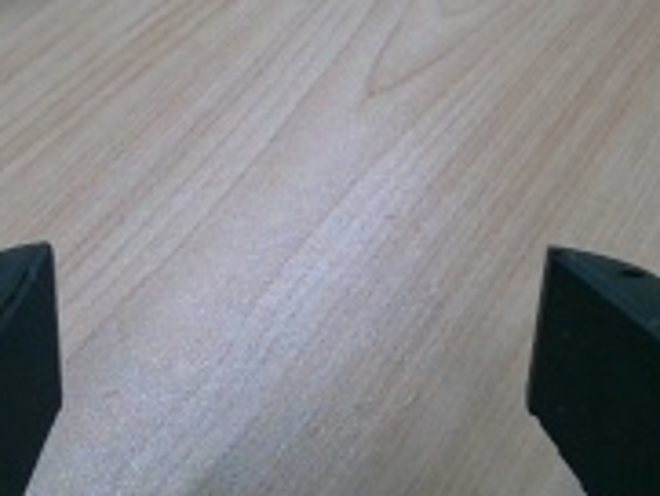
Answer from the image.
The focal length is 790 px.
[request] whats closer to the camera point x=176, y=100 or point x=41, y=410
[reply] Point x=41, y=410 is nearer the lens.
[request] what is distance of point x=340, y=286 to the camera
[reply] I'd estimate 14.3 centimetres.
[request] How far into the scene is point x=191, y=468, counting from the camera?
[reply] Estimated at 12.2 centimetres.
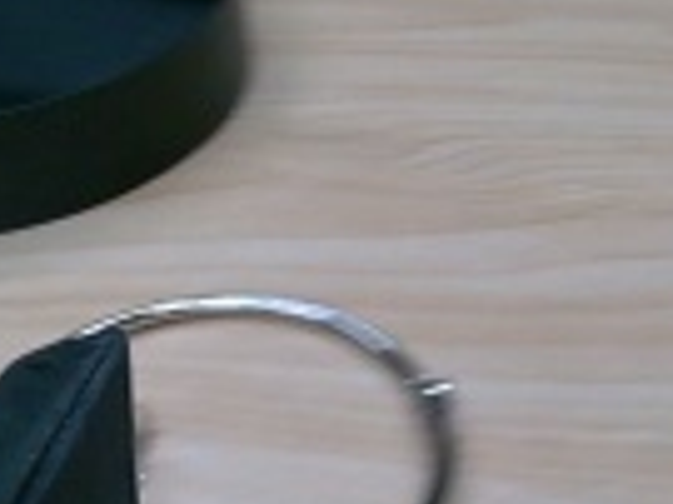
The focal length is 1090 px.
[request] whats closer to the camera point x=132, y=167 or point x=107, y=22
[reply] Point x=132, y=167 is nearer the lens.
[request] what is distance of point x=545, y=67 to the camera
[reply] I'd estimate 30.6 centimetres.
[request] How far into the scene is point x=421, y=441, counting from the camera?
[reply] Estimated at 19.6 centimetres.
